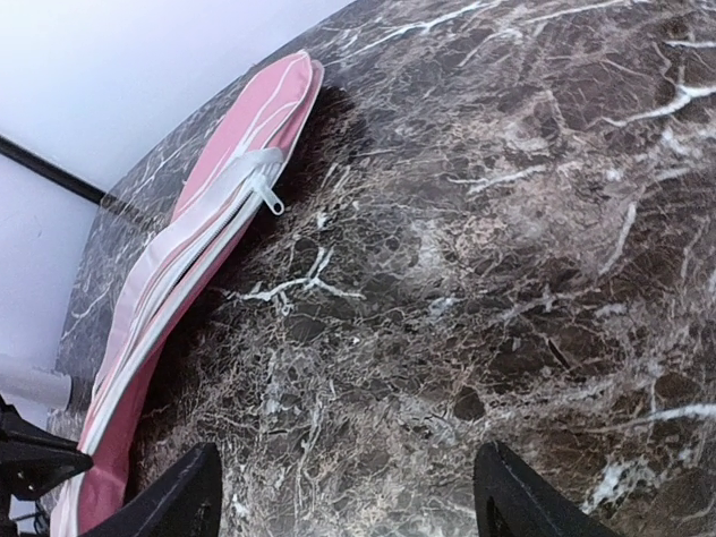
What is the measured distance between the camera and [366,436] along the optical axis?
0.654ft

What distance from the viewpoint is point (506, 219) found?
0.654 feet

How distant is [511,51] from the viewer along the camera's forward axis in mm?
239

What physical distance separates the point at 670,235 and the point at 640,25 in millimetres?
161

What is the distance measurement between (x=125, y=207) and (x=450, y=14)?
0.61 meters

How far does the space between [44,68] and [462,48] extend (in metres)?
0.70

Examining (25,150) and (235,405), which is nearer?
(235,405)

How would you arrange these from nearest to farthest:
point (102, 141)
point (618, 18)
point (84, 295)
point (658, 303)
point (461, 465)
1. point (658, 303)
2. point (461, 465)
3. point (618, 18)
4. point (84, 295)
5. point (102, 141)

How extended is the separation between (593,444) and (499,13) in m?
0.31

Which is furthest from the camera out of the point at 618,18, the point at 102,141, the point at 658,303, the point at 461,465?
the point at 102,141

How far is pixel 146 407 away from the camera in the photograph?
0.34 m

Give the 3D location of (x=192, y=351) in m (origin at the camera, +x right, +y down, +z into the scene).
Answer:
(-0.149, 0.075, 0.322)

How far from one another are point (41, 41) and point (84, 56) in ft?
0.30

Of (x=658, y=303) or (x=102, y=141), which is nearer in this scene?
(x=658, y=303)

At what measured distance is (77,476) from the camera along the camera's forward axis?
0.769 ft

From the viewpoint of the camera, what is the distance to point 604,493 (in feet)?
0.40

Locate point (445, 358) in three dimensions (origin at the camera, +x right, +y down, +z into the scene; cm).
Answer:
(4.5, 4.6, 19.2)

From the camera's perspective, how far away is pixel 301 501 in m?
0.20

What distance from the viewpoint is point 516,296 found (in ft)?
0.60

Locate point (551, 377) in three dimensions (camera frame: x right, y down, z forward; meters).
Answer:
(0.088, 0.050, 0.157)

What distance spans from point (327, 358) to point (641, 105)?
24.4 cm

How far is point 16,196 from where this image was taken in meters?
0.64
